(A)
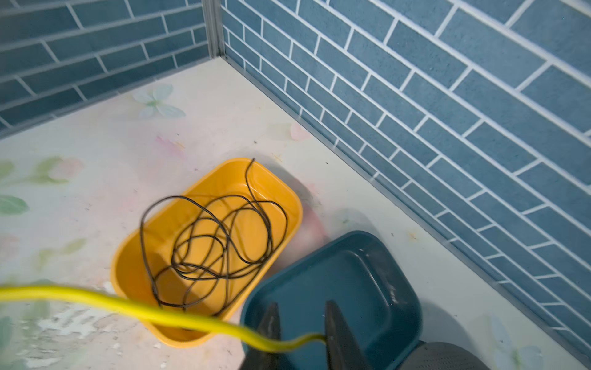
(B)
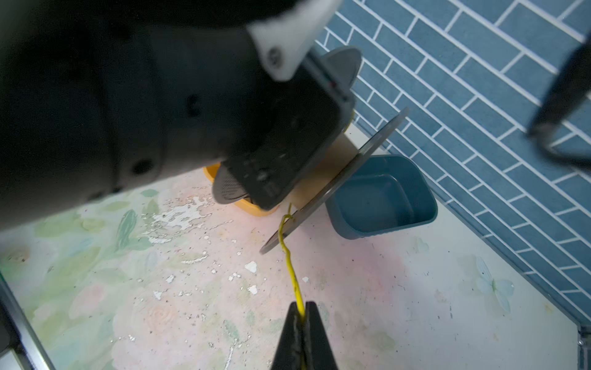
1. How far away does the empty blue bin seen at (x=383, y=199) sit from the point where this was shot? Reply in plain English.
In this image, the depth of the empty blue bin seen at (x=383, y=199) is roughly 20.1 in.
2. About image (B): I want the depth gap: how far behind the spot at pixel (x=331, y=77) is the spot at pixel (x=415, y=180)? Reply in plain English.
Compared with the spot at pixel (x=331, y=77), the spot at pixel (x=415, y=180) is farther from the lens by 16.4 in.
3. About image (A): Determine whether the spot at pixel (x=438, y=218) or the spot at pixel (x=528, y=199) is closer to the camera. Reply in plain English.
Weighing the spot at pixel (x=438, y=218) against the spot at pixel (x=528, y=199) for camera distance, the nearer is the spot at pixel (x=528, y=199).
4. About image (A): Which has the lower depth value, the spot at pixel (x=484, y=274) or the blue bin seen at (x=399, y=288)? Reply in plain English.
Measured from the camera, the closer of the spot at pixel (x=484, y=274) and the blue bin seen at (x=399, y=288) is the blue bin seen at (x=399, y=288).
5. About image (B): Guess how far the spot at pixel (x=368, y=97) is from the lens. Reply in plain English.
Relative to the camera, the spot at pixel (x=368, y=97) sits at a depth of 22.9 in.
